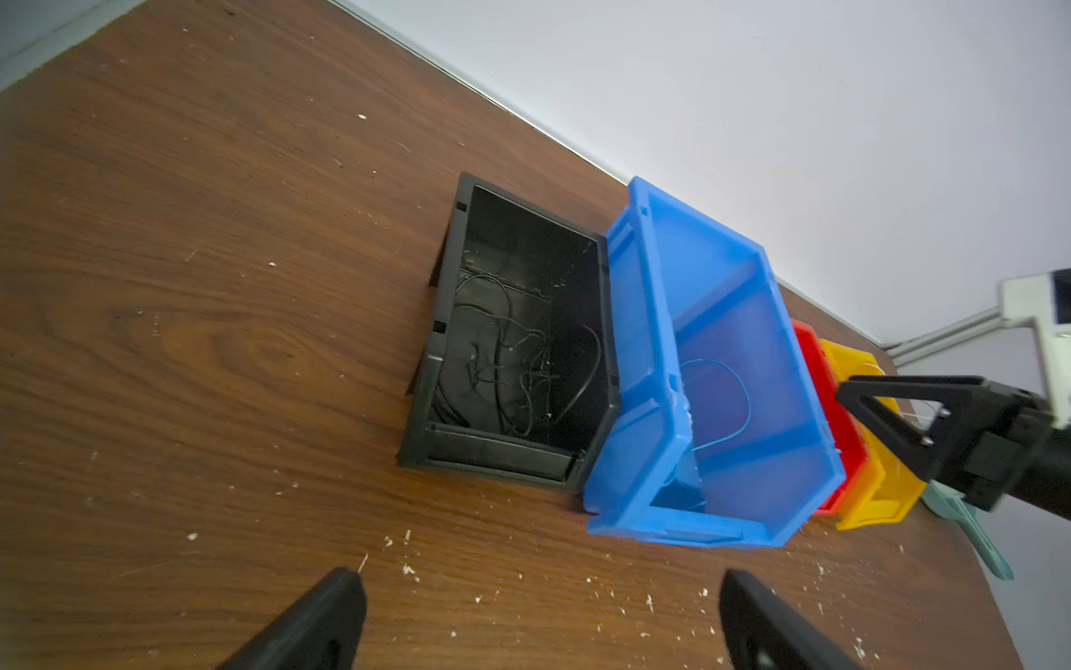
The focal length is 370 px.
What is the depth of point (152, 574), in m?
0.171
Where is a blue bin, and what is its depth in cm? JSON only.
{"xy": [708, 347], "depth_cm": 37.1}
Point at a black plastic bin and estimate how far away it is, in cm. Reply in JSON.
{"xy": [515, 392], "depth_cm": 29.6}
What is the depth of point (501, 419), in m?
0.281
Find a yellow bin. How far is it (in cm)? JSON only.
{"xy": [894, 492], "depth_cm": 42.0}
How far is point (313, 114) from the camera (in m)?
0.326
